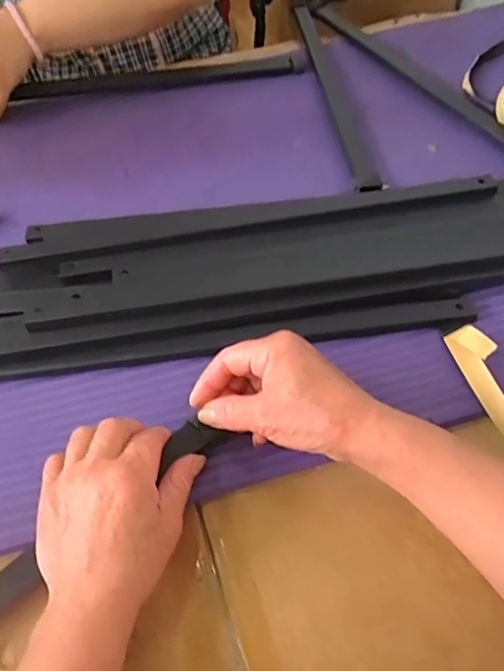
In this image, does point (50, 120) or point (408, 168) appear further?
point (50, 120)

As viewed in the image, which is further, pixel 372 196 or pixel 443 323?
pixel 372 196

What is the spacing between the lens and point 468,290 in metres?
0.451

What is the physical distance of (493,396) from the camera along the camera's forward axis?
0.364m

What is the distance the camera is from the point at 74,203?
0.583 m

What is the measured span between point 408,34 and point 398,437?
741 mm

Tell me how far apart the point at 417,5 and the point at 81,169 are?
83.7 cm

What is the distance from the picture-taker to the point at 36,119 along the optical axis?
26.74 inches

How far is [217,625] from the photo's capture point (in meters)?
0.285

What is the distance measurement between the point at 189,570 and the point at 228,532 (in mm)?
33

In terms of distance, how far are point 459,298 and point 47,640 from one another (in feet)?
1.229

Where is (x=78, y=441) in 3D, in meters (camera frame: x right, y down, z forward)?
(-0.104, 0.064, 0.314)

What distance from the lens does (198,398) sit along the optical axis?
353 mm

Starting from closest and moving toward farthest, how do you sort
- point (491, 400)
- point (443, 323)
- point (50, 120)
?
point (491, 400)
point (443, 323)
point (50, 120)

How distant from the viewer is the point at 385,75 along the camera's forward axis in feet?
2.367

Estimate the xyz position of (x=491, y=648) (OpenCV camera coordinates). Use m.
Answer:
(0.129, 0.169, 0.282)

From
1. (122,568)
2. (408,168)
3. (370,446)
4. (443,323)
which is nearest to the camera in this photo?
(122,568)

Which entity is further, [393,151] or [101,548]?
[393,151]

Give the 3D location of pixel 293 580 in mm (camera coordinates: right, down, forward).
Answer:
(24, 140, 299)

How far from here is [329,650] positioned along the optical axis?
11.01 inches

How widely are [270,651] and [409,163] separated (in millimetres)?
512

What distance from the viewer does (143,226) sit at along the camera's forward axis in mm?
502

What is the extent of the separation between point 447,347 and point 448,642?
0.679 feet
